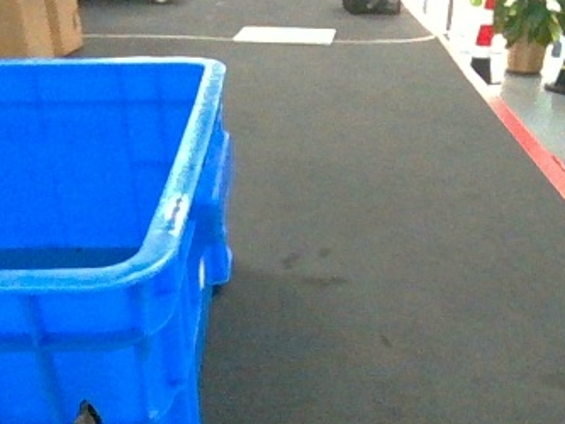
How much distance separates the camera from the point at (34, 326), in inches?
about 9.9 in

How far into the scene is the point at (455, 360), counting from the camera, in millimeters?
about 471 mm

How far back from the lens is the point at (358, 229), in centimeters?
about 66.6 cm

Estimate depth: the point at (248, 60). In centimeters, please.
about 133.7 cm

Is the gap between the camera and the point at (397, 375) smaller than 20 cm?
no

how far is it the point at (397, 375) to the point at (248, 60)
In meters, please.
about 0.979 m

